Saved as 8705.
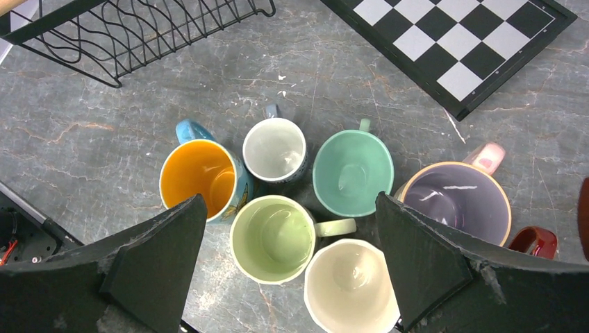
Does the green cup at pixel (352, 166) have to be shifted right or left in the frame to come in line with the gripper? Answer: Left
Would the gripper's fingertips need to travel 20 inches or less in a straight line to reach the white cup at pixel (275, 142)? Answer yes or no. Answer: Yes
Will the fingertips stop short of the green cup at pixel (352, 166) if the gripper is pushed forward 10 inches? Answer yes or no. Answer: No
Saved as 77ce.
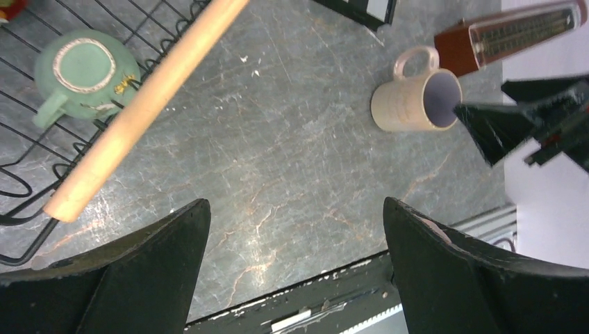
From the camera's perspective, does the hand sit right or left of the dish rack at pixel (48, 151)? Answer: Right
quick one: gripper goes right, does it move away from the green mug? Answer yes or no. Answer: Yes
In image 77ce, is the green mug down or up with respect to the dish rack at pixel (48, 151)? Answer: Up
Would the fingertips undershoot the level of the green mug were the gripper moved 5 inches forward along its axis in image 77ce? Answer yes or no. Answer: Yes
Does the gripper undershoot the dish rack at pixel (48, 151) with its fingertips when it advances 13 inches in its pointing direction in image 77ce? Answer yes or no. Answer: No
